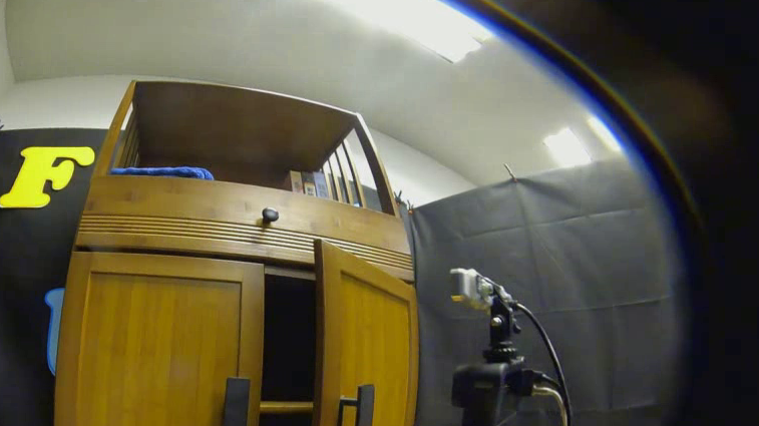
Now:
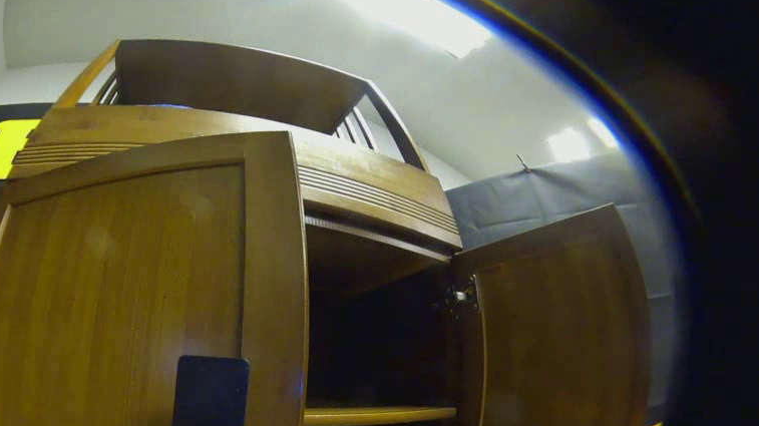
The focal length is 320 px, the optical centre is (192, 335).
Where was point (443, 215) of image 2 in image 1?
[401, 254]
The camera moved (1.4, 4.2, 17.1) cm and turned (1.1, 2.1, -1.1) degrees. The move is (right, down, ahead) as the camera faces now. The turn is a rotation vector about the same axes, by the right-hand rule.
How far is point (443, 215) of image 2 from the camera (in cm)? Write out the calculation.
Same point in image 1: (401, 254)
Lens distortion: too large to triangulate
Estimated depth ~ 31.0 cm
